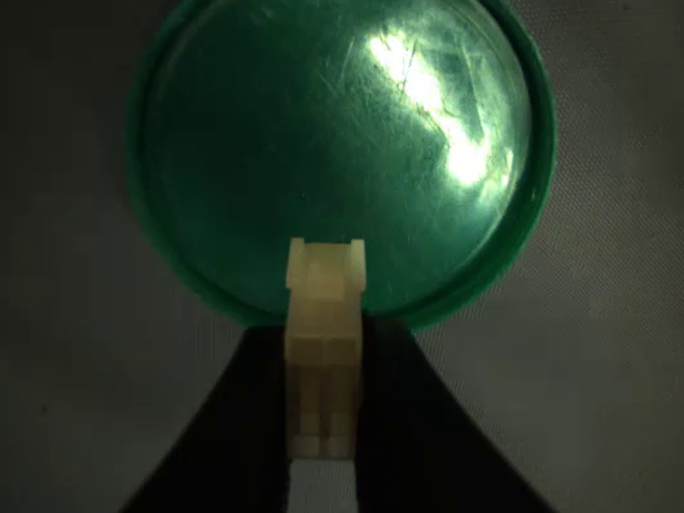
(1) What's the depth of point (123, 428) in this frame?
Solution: The camera is 21.5 cm from point (123, 428).
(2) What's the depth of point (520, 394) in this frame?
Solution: The camera is 21.7 cm from point (520, 394).
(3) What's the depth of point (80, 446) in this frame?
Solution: The camera is 21.8 cm from point (80, 446).
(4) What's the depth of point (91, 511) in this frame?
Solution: The camera is 22.7 cm from point (91, 511).
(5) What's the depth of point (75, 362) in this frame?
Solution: The camera is 20.6 cm from point (75, 362).
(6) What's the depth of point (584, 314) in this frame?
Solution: The camera is 20.7 cm from point (584, 314).
